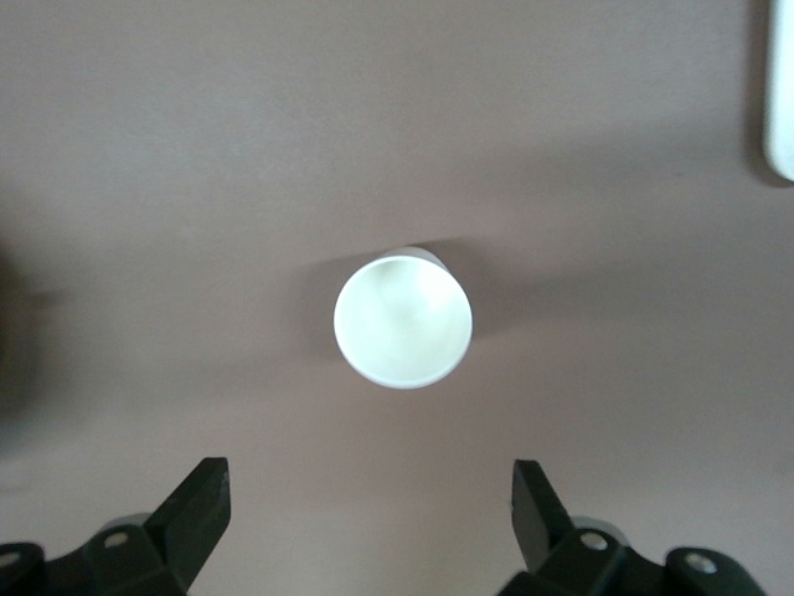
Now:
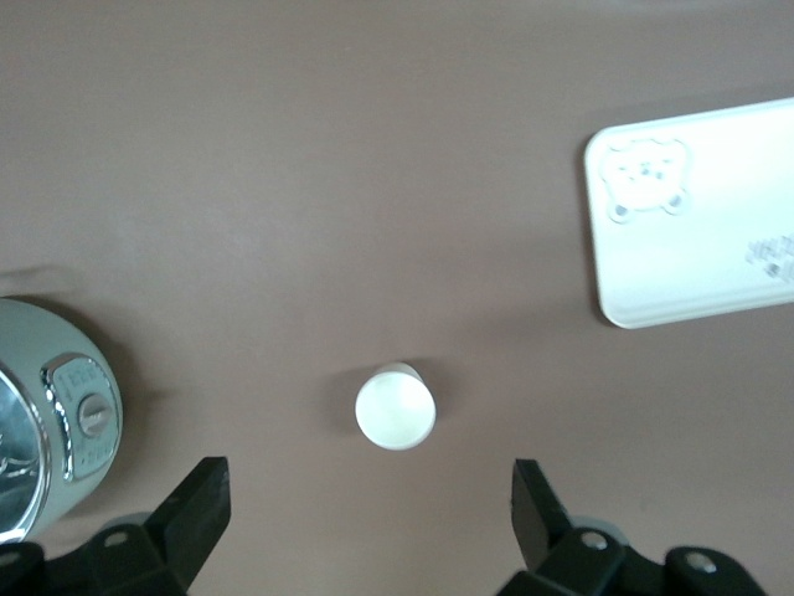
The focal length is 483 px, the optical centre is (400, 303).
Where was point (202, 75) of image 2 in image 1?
out of view
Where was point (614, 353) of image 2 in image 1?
[775, 232]
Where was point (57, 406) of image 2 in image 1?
out of view
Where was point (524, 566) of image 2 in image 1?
on the gripper
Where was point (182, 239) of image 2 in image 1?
[35, 31]
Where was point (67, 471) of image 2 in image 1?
out of view
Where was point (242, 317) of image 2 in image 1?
[155, 173]
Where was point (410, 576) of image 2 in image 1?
[429, 552]
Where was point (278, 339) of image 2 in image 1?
[216, 210]
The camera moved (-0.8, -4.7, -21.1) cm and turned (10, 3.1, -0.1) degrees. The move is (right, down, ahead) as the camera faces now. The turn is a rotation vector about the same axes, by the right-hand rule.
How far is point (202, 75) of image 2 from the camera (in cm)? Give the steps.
Match in image 1: out of view, so can't triangulate
Estimated depth ≈ 50.4 cm
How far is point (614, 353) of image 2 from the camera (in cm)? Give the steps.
Match in image 1: (775, 232)
Lens distortion: small
Without the rotation = (775, 232) rotated by (-10, -3.1, 0.1) degrees = (731, 319)
Disparity in x = 731 − 614 = 117 px
Pixels from centre = 731 − 400 = 331 px
Depth = (focal length × move right − pixels from centre × move ahead) ÷ disparity = (483 × (-0.8) − 331 × (-21.1)) ÷ 117 = (-386.4 − (-6984.1)) ÷ 117 = 6597.7 ÷ 117 = 56.4 cm
